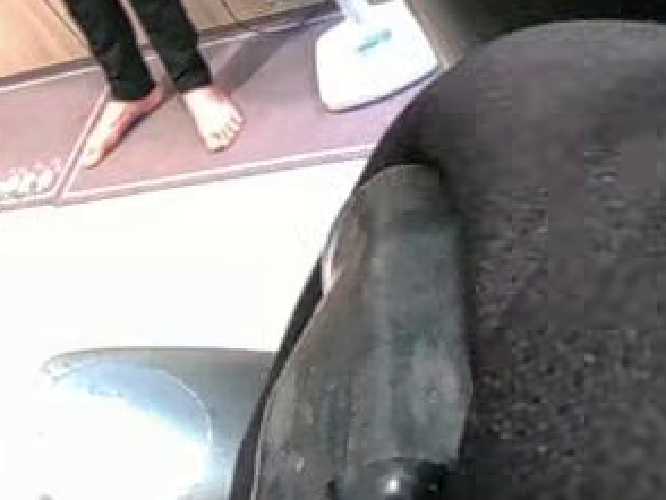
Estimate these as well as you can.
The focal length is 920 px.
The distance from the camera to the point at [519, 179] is 2.7 inches.
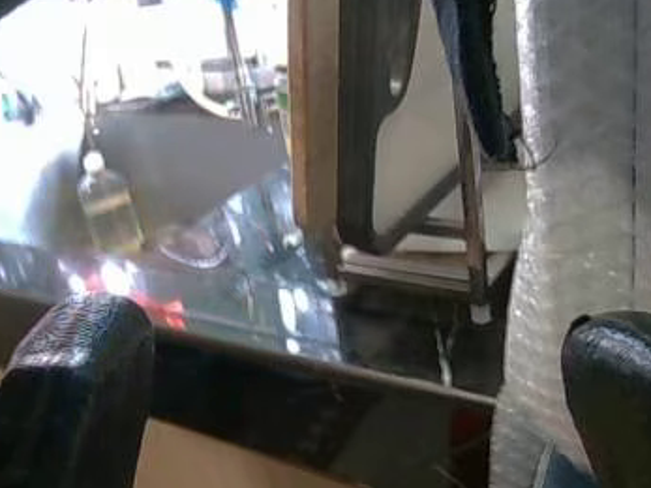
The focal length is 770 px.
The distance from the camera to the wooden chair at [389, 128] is 16.0 inches.
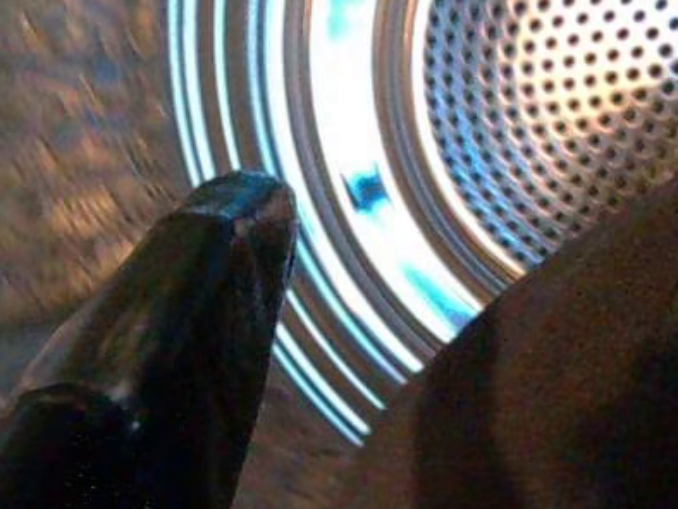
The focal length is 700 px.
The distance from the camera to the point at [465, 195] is 18.6 inches.
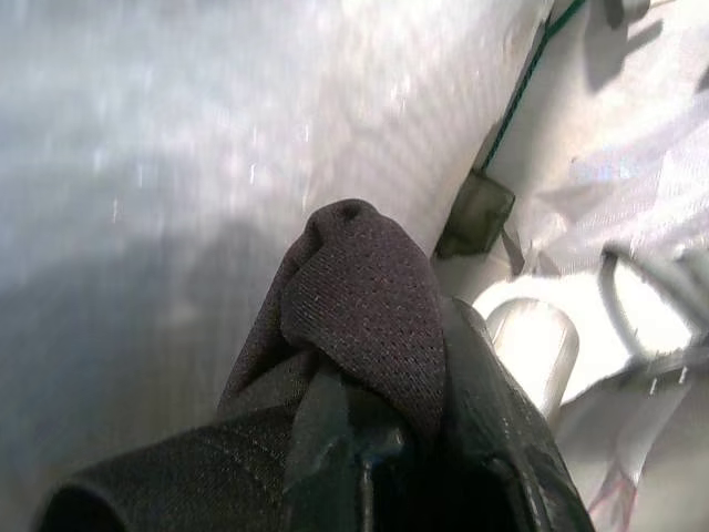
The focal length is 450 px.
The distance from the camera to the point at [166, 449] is 2.5 inches.
